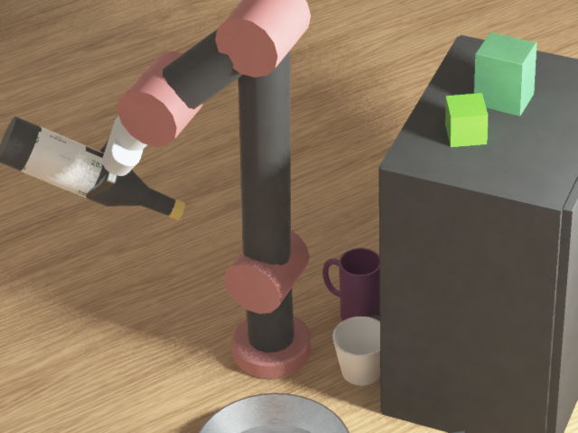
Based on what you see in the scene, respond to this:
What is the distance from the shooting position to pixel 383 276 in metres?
2.79

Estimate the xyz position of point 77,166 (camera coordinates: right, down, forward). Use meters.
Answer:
(-0.327, -0.077, 2.979)

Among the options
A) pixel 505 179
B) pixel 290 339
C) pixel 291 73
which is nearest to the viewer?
pixel 505 179

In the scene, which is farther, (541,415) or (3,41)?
(3,41)

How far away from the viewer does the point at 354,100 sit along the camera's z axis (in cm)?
359.4

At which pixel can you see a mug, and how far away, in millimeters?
(356, 282), 3063 millimeters

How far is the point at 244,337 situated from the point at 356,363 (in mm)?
198

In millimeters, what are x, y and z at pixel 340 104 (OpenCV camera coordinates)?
(95, -209, 3587)

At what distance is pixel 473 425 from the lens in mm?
2911

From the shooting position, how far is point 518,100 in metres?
2.72

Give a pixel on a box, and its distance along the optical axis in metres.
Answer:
[505,72], 2.704 metres

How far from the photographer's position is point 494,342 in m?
2.78

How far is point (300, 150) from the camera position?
11.438 feet

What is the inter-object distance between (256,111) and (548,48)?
112.6cm

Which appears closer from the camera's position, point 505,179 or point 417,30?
point 505,179

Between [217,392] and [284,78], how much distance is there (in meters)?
0.58

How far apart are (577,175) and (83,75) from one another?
1.33 m

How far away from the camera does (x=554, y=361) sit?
276.8 cm

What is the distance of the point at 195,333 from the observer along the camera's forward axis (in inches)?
123.30
